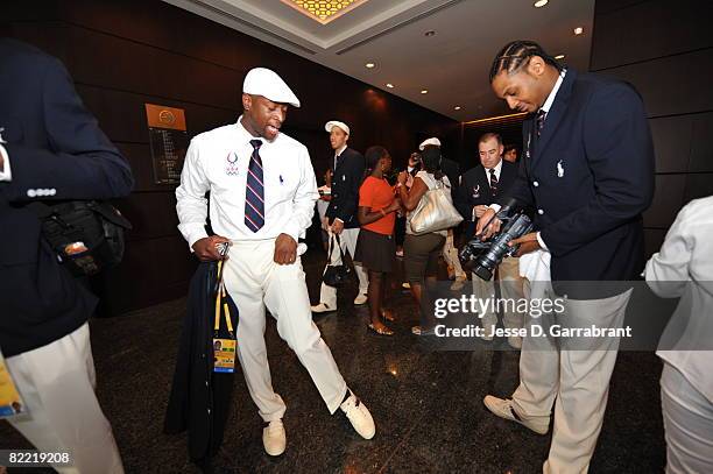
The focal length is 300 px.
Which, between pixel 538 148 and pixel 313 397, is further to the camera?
pixel 313 397

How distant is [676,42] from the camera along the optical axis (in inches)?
105

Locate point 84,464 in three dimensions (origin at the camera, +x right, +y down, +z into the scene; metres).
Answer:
(-0.79, 0.66, 0.88)

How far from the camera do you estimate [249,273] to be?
1425 millimetres

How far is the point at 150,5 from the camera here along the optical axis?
131 inches

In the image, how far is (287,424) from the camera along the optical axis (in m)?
1.71

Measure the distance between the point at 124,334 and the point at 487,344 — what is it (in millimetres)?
3274

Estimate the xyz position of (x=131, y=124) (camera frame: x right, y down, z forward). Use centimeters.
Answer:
(-244, -123, 325)

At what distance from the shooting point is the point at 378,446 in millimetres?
1546

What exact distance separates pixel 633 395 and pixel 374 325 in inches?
70.5

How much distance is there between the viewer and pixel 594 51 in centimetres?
306

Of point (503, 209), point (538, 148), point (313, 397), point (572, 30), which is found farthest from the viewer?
point (572, 30)

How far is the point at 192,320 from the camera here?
4.58ft

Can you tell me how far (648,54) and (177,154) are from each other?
4998mm

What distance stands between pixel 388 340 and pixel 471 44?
16.1 ft

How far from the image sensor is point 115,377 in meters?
2.15

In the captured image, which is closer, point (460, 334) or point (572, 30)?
point (460, 334)

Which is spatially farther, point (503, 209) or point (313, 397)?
point (313, 397)

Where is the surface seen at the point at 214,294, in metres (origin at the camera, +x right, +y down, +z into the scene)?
(-0.65, 0.26, 1.39)

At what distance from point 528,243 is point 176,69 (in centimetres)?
421

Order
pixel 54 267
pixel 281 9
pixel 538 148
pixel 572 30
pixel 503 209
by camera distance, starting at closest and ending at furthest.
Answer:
1. pixel 54 267
2. pixel 538 148
3. pixel 503 209
4. pixel 281 9
5. pixel 572 30

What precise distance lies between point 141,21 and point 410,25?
3.32m

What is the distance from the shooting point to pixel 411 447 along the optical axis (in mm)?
1534
